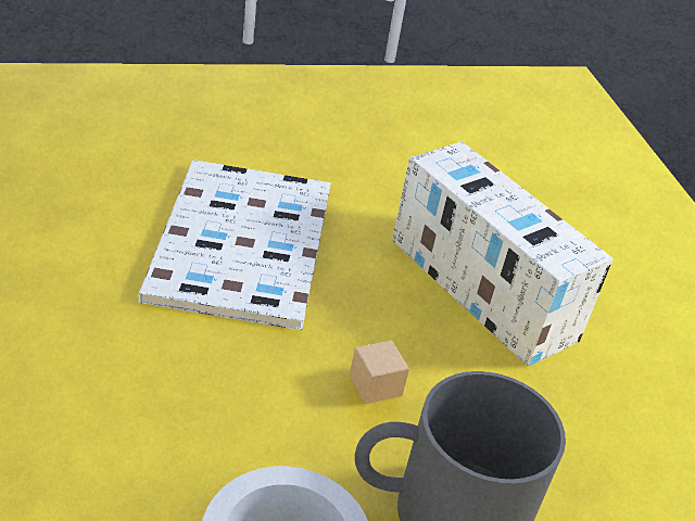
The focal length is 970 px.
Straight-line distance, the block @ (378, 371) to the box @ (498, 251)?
~0.146 m.
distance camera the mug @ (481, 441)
~0.687 m.
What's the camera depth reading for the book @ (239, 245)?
~0.846 m.
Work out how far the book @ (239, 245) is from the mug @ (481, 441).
~0.284 m.
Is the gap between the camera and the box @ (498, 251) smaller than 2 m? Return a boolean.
True
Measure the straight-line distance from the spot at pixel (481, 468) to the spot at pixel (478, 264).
~0.181 m.
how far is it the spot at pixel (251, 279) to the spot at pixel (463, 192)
~0.192 m.
